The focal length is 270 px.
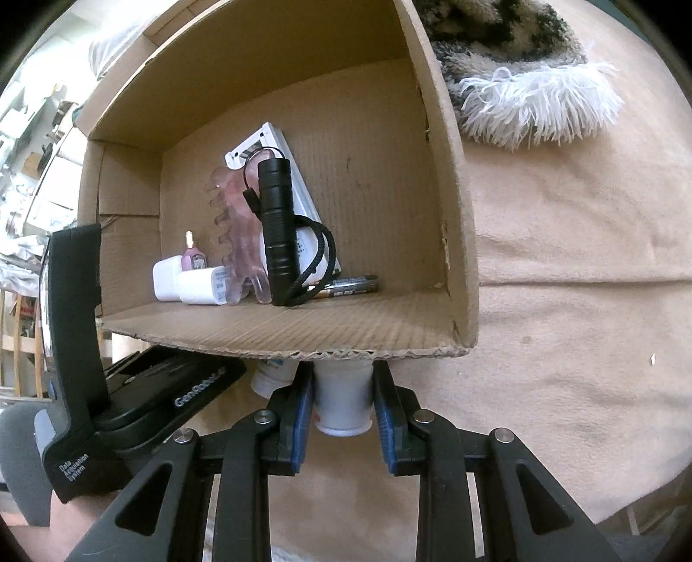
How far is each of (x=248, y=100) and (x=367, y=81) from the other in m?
0.105

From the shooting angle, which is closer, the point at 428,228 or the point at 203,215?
the point at 428,228

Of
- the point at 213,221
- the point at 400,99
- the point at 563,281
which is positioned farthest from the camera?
the point at 213,221

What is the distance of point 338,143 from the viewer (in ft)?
0.518

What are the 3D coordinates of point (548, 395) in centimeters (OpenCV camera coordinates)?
(11.7, 5.5, 11.2)

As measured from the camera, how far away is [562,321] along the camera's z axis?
11.6cm

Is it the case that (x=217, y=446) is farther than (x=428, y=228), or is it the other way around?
(x=428, y=228)

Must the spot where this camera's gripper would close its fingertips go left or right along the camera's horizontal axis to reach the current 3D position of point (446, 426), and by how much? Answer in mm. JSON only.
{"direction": "right", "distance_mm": 30}

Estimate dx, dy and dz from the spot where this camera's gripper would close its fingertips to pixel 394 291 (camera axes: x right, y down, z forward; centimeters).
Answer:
(2.9, -4.1, 2.9)

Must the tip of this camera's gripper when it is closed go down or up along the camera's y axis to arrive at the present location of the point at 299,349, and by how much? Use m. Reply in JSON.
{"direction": "up", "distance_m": 0.021}

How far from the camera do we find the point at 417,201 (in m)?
0.149

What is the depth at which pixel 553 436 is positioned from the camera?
0.346ft

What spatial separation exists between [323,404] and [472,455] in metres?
0.063

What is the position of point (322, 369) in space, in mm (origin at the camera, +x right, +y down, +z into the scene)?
(-9, 28, 104)

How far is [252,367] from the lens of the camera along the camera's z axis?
0.176 meters

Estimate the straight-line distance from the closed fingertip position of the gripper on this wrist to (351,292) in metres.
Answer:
0.051

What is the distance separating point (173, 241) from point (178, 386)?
0.629 feet

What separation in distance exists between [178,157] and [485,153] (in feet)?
0.933

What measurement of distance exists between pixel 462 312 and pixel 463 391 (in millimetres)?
87

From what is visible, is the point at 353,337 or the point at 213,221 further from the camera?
the point at 213,221

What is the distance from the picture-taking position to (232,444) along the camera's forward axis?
2.49 inches

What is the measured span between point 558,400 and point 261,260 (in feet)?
0.657

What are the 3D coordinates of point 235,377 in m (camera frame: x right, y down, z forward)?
(-0.057, 0.041, 0.128)

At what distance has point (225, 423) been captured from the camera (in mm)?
182

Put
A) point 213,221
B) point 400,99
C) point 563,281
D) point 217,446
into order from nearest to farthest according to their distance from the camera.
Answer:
1. point 217,446
2. point 563,281
3. point 400,99
4. point 213,221

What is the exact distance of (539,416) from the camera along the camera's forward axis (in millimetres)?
112

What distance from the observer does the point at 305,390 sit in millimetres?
95
